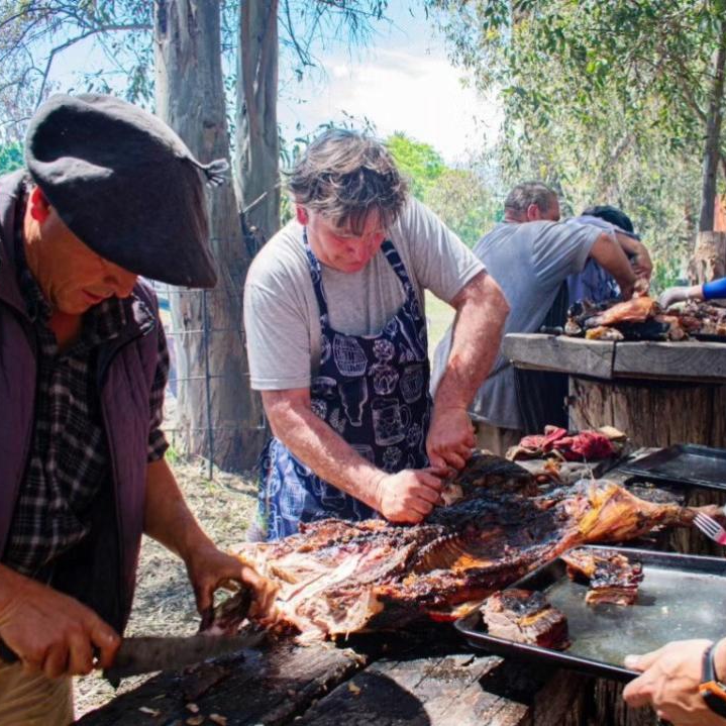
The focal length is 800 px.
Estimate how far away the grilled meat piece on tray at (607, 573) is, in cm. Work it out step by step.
Edges: (560, 559), (642, 567)
True size ≈ 24.7 cm
Size in the image = sqrt((642 - 560)^2 + (567 - 559)^2) = 82 px
Distance from the camera = focal length * true size / size in the image = 800 * 24.7 / 82 = 241.0 cm
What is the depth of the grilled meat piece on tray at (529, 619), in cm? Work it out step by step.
Edges: (478, 610), (567, 624)
True size ≈ 23.4 cm
Size in the image = sqrt((567 - 478)^2 + (624 - 610)^2) = 90 px
Distance from the camera = focal length * true size / size in the image = 800 * 23.4 / 90 = 208.0 cm
